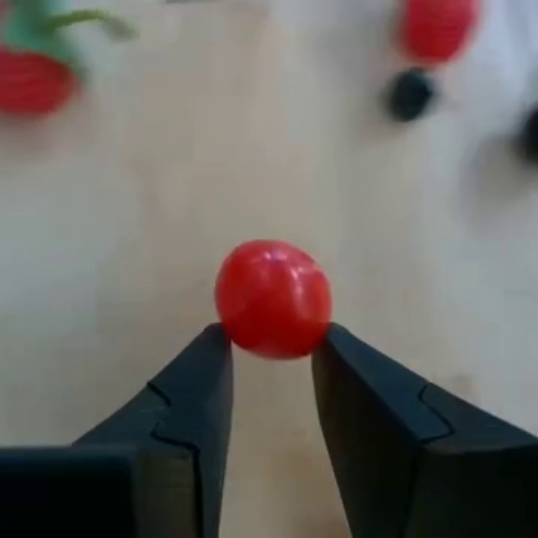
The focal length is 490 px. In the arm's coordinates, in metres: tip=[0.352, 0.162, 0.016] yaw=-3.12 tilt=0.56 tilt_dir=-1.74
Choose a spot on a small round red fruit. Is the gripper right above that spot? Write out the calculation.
Small round red fruit: pixel (274, 301)
Spot straight below the gripper: (281, 348)
Error right in the picture ≈ -0.005 m
Error up in the picture ≈ 0.009 m
Picture right, in the arm's axes = (cos(yaw), sin(yaw)) = (cos(-3.12), sin(-3.12)) = (-1.000, -0.022)
Picture up, in the arm's axes = (-sin(yaw), cos(yaw)) = (0.022, -1.000)
Move = error right · picture right + error up · picture up = -0.005 · (-1.000, -0.022) + 0.009 · (0.022, -1.000) = (0.005, -0.009) m
Target = tip + move = (0.352, 0.162) + (0.005, -0.009) = (0.357, 0.153) m
Length of the move = √(0.005² + (-0.009)²) = 0.010 m
Lined up (within 0.02 m)? 0.010 < 0.02, so yes
